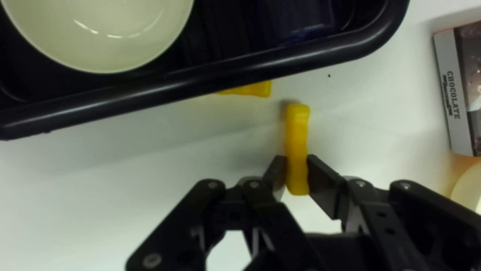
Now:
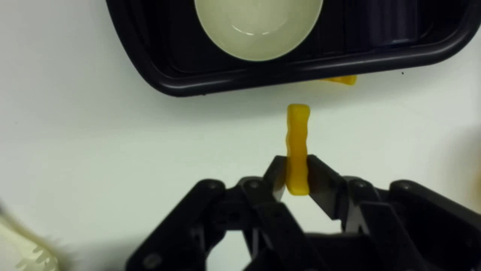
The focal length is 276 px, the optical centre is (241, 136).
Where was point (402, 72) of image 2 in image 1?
[328, 74]
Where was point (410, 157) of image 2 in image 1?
hidden
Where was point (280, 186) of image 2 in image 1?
on the gripper
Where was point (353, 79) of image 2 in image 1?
[267, 89]
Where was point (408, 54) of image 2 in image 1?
[329, 47]
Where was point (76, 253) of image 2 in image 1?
out of view
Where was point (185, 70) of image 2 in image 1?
[32, 100]
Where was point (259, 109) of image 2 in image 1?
[150, 143]
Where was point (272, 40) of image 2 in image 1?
[144, 43]
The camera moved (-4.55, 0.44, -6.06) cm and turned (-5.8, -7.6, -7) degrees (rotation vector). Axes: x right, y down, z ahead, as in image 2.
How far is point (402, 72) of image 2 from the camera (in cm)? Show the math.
Match in image 1: (328, 74)
Lens distortion: small
Without the rotation = (328, 74) rotated by (5.8, 7.6, 7) degrees = (383, 54)
Parallax in x = 383 - 402 = -19 px
Pixels from centre = 383 - 241 = 142 px
Depth = (focal length * move right - pixels from centre * move ahead) / parallax = (276 * (-4.55) - 142 * (-6.06)) / (-19) = (-1255.8 - (-860.52)) / (-19) = -395.28 / (-19) = 20.8 cm
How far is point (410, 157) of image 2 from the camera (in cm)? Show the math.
Match in image 1: hidden, so can't triangulate
Depth ≈ 22.8 cm
